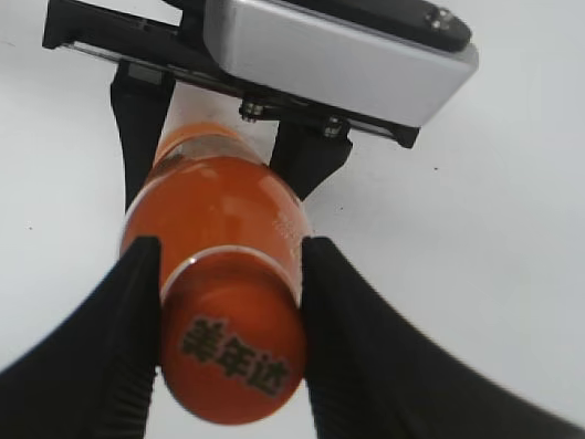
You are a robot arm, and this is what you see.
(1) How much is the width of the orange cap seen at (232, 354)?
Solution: I'd say 2.8 centimetres.
